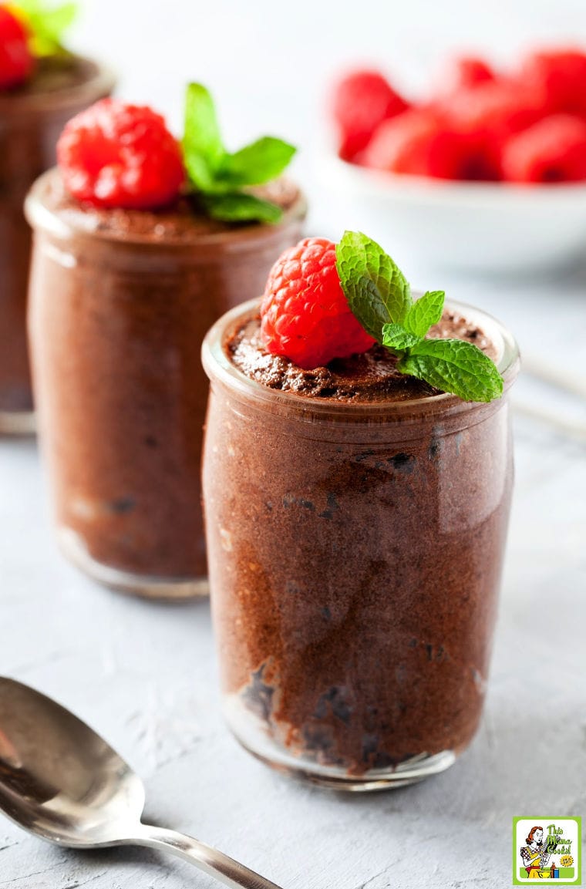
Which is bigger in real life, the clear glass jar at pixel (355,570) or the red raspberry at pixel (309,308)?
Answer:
Looking at the clear glass jar at pixel (355,570) and the red raspberry at pixel (309,308), the one that is larger in reality is the clear glass jar.
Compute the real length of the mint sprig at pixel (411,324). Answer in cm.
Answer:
At full length, the mint sprig at pixel (411,324) measures close to 3.8 cm.
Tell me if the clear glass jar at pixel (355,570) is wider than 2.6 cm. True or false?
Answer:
true
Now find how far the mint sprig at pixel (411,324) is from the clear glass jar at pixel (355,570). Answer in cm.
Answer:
The distance separating the clear glass jar at pixel (355,570) and the mint sprig at pixel (411,324) is roughly 4.5 cm.
